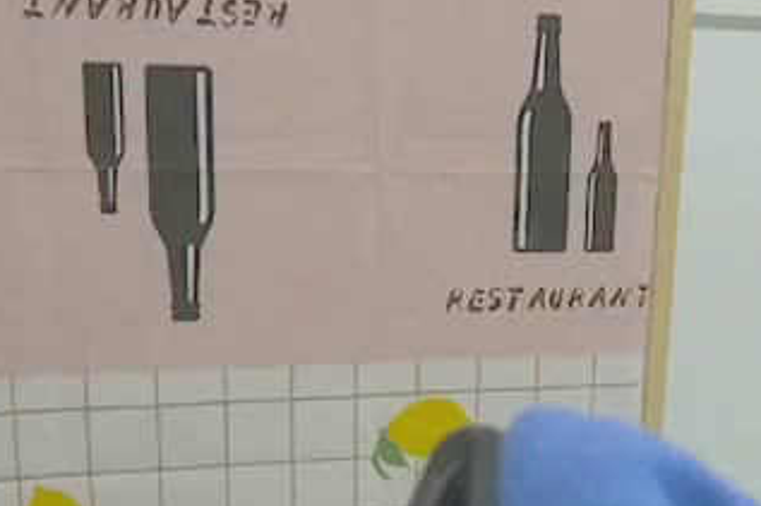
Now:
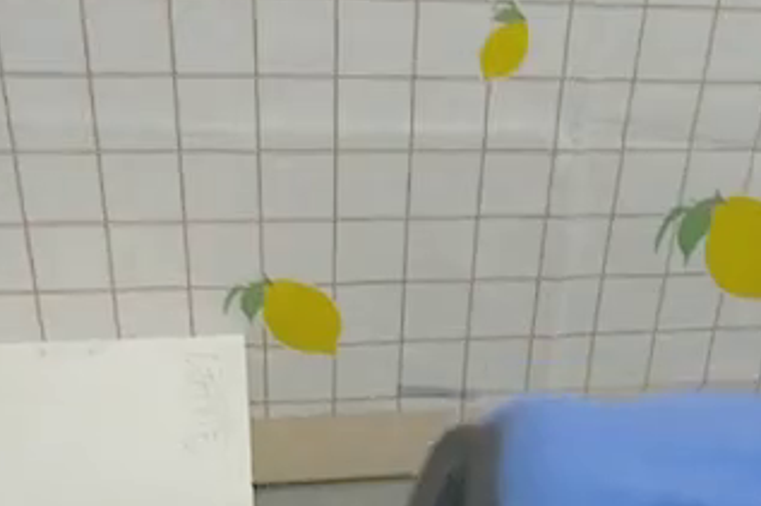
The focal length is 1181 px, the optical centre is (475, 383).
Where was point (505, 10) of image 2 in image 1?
out of view
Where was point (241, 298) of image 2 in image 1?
out of view
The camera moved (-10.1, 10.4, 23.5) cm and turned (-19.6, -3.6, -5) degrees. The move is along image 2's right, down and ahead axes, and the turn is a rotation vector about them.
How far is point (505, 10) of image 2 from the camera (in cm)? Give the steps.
In image 1: out of view, so can't triangulate
Depth by eye ≈ 74.1 cm
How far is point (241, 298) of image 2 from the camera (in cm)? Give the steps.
In image 1: out of view, so can't triangulate
Depth by eye ≈ 82.4 cm
